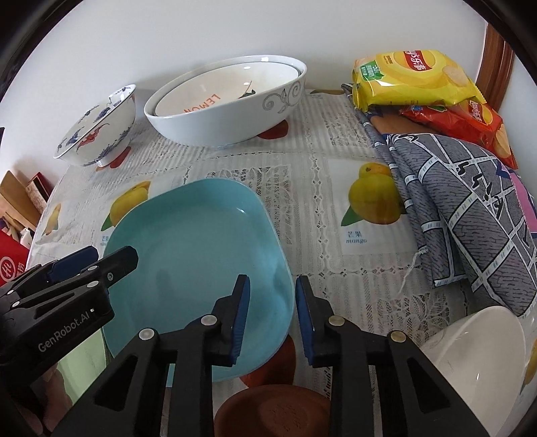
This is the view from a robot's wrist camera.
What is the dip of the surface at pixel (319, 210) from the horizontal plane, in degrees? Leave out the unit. 0
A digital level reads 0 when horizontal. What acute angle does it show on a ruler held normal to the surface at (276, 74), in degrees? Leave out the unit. 31
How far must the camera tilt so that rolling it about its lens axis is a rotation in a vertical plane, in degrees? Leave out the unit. 57
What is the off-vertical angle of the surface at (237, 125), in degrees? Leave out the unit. 19
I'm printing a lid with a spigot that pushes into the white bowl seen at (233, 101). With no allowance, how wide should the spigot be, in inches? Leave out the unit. 7.4
